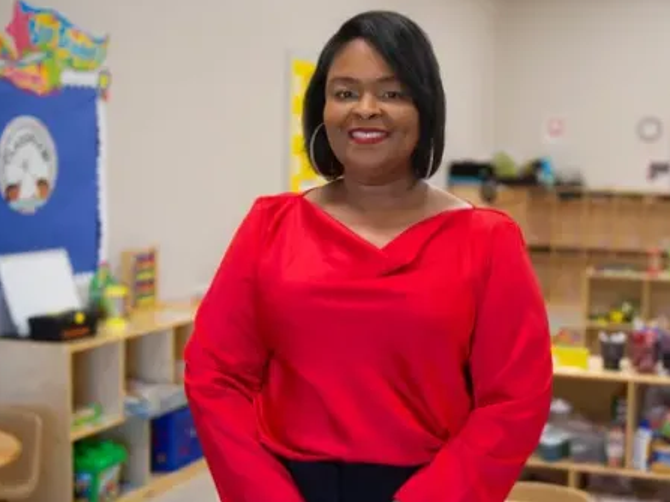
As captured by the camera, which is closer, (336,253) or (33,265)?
(336,253)

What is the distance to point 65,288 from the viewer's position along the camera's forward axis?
397 centimetres

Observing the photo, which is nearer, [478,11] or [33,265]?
[33,265]

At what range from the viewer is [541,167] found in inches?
352

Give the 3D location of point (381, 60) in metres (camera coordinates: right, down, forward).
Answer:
(0.07, -0.27, 1.45)

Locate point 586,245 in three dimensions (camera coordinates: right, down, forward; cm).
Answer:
(223, -5, 883)

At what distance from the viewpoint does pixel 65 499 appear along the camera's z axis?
3.59m

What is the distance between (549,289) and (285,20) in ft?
14.0

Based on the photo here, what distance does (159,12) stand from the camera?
458cm

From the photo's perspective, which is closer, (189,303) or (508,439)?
(508,439)

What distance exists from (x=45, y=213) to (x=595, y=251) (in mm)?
5922

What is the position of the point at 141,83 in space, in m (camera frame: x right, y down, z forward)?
(-0.84, -0.73, 4.50)

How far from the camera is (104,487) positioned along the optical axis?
12.7 ft

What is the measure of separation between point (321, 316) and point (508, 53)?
27.7 feet

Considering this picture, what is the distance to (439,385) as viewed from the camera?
1.44 m

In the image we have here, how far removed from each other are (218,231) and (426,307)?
3835 mm

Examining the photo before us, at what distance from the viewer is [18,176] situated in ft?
12.6

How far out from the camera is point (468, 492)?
1416 mm

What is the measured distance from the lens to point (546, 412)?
1455 millimetres

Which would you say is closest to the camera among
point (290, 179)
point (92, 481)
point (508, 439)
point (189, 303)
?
point (508, 439)

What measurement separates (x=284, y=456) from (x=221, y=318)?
8.8 inches

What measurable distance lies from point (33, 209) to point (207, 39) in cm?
144

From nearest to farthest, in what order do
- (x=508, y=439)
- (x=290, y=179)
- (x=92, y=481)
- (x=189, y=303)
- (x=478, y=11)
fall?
1. (x=508, y=439)
2. (x=92, y=481)
3. (x=189, y=303)
4. (x=290, y=179)
5. (x=478, y=11)
